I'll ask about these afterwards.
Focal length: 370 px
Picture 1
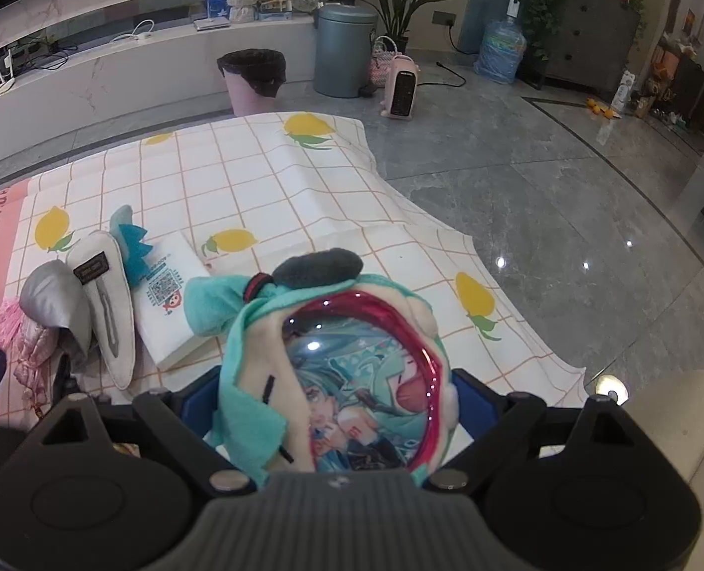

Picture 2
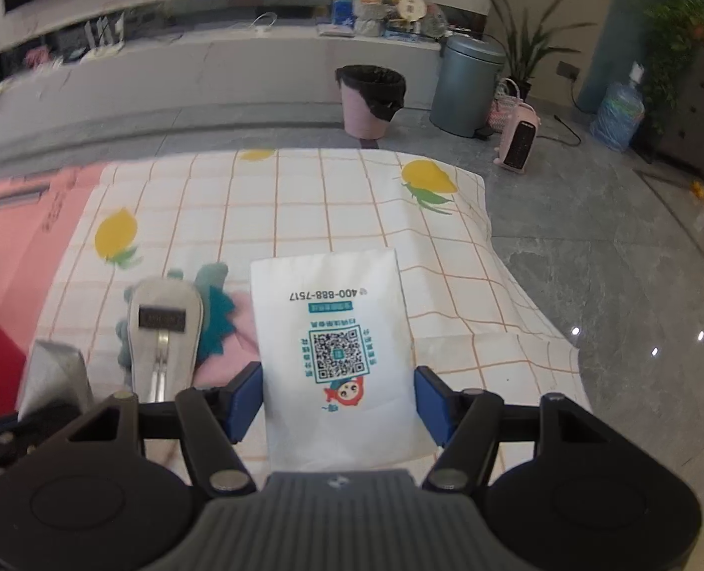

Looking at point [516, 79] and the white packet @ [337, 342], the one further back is point [516, 79].
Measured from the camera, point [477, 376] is 25.1 centimetres away.
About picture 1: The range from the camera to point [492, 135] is 140.0 centimetres.
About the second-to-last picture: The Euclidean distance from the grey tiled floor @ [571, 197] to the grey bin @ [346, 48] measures 104.2 centimetres.
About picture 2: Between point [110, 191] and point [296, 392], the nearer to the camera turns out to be point [296, 392].
